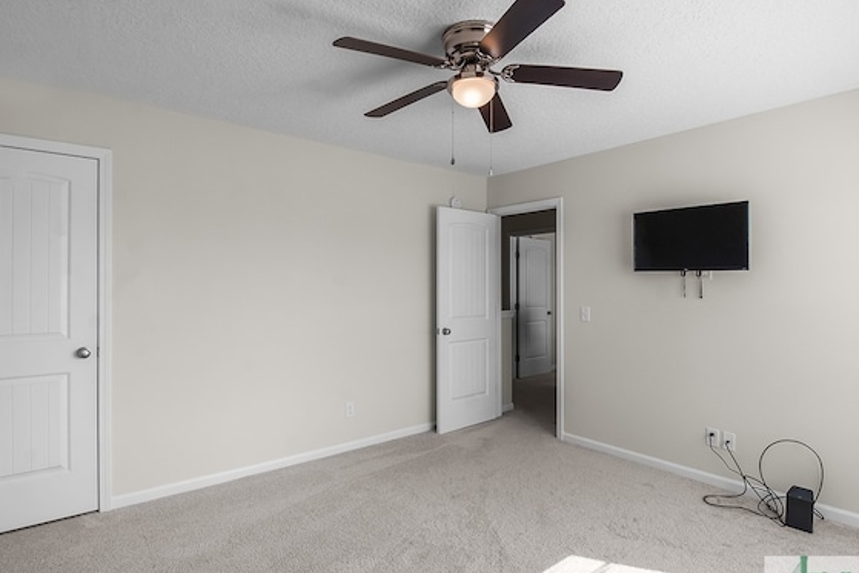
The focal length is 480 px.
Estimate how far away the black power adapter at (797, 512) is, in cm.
259.4
